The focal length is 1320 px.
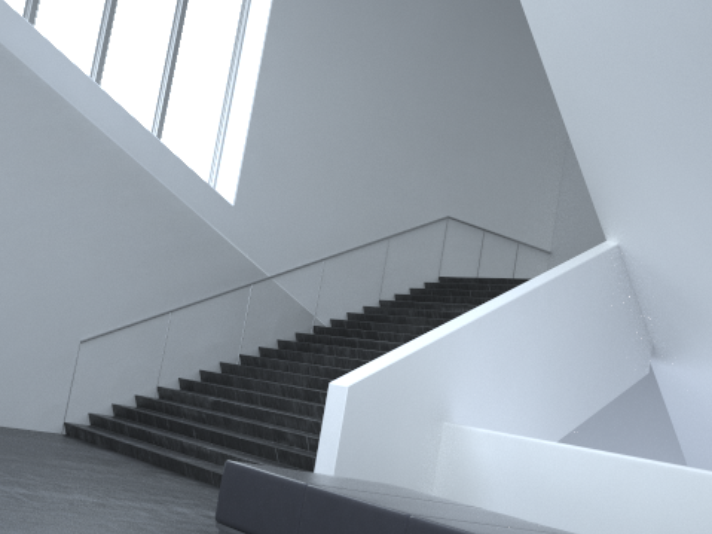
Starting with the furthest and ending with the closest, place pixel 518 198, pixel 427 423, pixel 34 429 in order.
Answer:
pixel 518 198
pixel 34 429
pixel 427 423

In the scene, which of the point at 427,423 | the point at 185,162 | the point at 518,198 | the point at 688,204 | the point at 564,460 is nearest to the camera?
the point at 564,460

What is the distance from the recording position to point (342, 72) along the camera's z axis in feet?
71.2

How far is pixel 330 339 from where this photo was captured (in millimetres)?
20341

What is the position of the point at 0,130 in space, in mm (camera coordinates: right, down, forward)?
(-4641, -1781, 16958)

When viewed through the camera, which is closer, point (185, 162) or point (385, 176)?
point (185, 162)

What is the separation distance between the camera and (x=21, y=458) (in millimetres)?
13148

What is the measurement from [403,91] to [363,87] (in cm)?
106

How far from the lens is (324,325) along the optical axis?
21754 millimetres

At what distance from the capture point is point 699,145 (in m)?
14.0

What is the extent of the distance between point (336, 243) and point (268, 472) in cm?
1290

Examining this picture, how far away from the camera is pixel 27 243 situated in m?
17.4

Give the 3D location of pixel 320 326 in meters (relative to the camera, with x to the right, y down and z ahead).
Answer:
(-0.58, 0.95, 21.35)

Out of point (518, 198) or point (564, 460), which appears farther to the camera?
point (518, 198)

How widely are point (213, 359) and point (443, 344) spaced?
22.9 feet

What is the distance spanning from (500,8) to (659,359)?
8.82m

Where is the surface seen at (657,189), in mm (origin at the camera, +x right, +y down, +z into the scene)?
(3491, -905, 15420)

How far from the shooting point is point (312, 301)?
21.5m

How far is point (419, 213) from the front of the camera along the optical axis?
76.8 feet

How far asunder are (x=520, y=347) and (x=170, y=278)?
6181 mm

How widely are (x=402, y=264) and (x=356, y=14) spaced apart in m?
4.43

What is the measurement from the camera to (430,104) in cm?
2344
